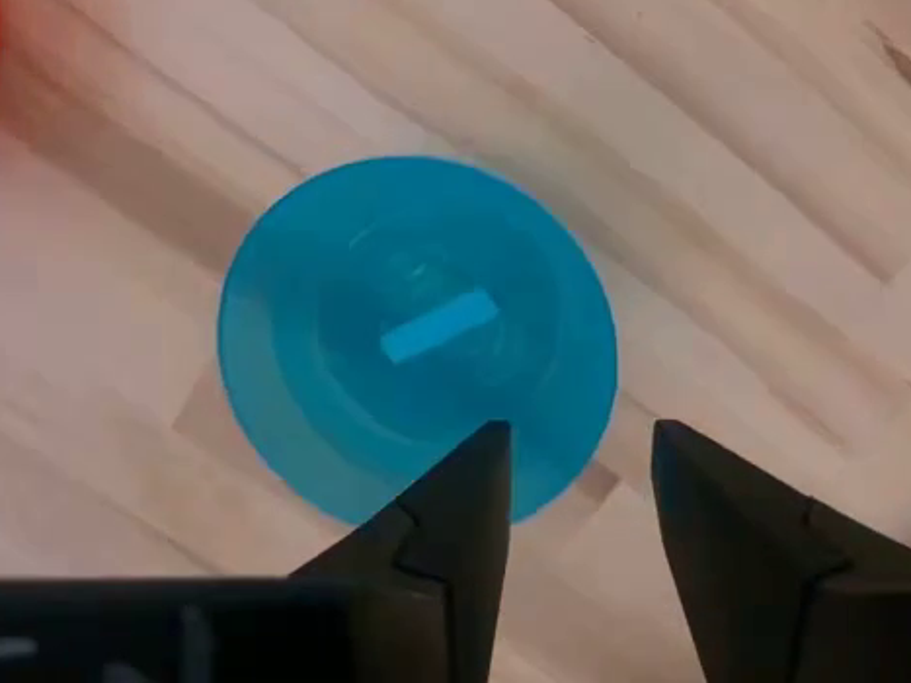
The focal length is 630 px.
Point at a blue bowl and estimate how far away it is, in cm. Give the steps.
Location: (416, 324)
Endpoints: (219, 341), (613, 336)
Size in pixels = √((613 - 219)² + (341 - 336)²) = 394 px
Actual size ≈ 14.2 cm
Distance = focal length × actual size / size in pixels = 630 × 14.2 / 394 = 22.7 cm
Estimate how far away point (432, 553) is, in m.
0.062
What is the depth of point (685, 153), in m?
0.208
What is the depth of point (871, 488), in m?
0.236
